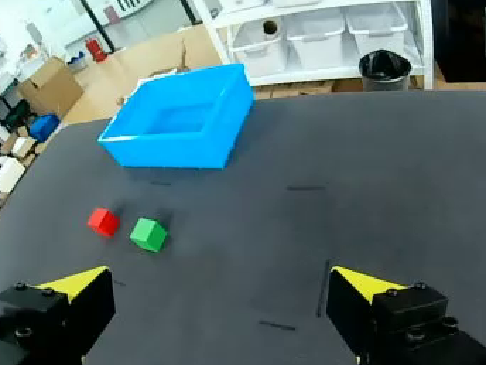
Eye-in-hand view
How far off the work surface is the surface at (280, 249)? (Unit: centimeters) 0.0 centimeters
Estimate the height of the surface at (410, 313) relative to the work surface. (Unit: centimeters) 18.2 centimeters
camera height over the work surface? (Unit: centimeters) 27.4 centimeters
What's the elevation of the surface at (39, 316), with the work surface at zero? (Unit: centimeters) 22.2 centimeters
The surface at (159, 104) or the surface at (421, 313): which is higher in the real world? the surface at (421, 313)
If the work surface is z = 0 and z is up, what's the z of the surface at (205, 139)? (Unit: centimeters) 5.7 centimeters
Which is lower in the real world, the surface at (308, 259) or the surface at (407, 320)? the surface at (308, 259)
